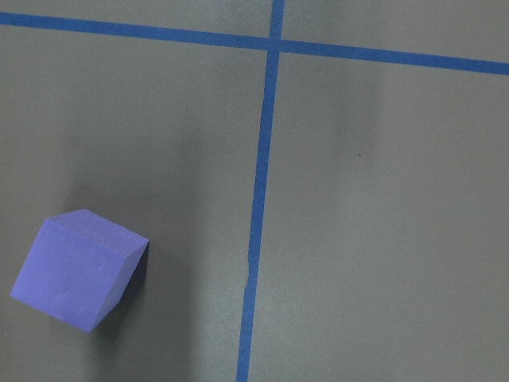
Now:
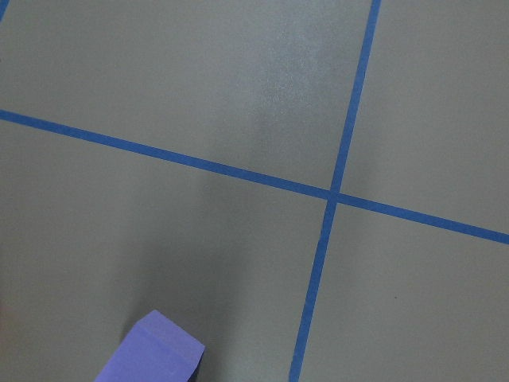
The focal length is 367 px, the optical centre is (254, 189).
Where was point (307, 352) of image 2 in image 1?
[265, 229]
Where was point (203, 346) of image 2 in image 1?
[145, 239]
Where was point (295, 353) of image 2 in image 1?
[252, 232]
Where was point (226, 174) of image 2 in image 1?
[137, 36]
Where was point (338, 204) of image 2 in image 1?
[281, 54]
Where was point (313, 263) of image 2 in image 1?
[260, 129]
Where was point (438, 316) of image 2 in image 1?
[409, 167]
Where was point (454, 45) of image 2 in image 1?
out of view
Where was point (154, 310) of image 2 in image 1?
[82, 209]
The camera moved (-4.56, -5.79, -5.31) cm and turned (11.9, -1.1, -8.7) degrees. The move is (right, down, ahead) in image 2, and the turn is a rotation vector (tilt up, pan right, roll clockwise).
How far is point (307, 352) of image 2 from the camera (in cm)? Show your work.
Match in image 1: (265, 229)
Lens distortion: small
Corrected for the turn = (265, 229) rotated by (-11.9, 1.1, 8.7) degrees = (260, 311)
Parallax in x = 260 − 307 = -47 px
Pixels from centre = 260 − 254 = 6 px
Depth = (focal length × move right − pixels from centre × move ahead) / parallax = (367 × (-4.56) − 6 × (-5.31)) / (-47) = (-1673.52 − (-31.86)) / (-47) = -1641.66 / (-47) = 34.9 cm
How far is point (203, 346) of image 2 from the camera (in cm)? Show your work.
Match in image 1: (145, 239)
Lens distortion: small
Corrected for the turn = (145, 239) rotated by (-11.9, 1.1, 8.7) degrees = (135, 302)
Parallax in x = 135 − 203 = -68 px
Pixels from centre = 135 − 254 = -119 px
Depth = (focal length × move right − pixels from centre × move ahead) / parallax = (367 × (-4.56) − (-119) × (-5.31)) / (-68) = (-1673.52 − 631.89) / (-68) = -2305.41 / (-68) = 33.9 cm
